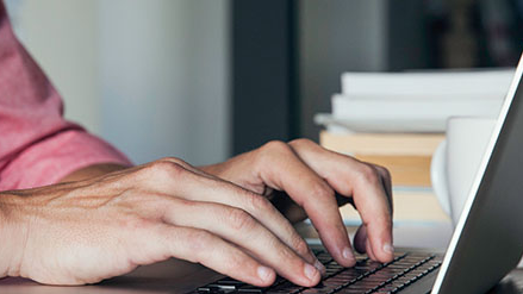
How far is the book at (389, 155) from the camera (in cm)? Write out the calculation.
Endpoints: (319, 135), (444, 139)
True size ≈ 16.3 cm
Size in pixels = √((444 − 319)² + (139 − 135)²) = 125 px
Focal length ≈ 1010 px
Distance = focal length × true size ÷ size in pixels = 1010 × 16.3 ÷ 125 = 131.7 cm
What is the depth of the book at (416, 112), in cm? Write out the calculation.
Endpoints: (332, 111), (498, 113)
True size ≈ 23.0 cm
Size in pixels = √((498 − 332)² + (113 − 111)²) = 166 px
Distance = focal length × true size ÷ size in pixels = 1010 × 23.0 ÷ 166 = 139.9 cm
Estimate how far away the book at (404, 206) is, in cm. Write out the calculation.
Endpoints: (340, 211), (444, 209)
True size ≈ 13.2 cm
Size in pixels = √((444 − 340)² + (211 − 209)²) = 104 px
Distance = focal length × true size ÷ size in pixels = 1010 × 13.2 ÷ 104 = 128.2 cm
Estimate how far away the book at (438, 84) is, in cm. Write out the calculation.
Endpoints: (340, 82), (512, 82)
True size ≈ 24.0 cm
Size in pixels = 512 − 340 = 172 px
Distance = focal length × true size ÷ size in pixels = 1010 × 24.0 ÷ 172 = 140.9 cm
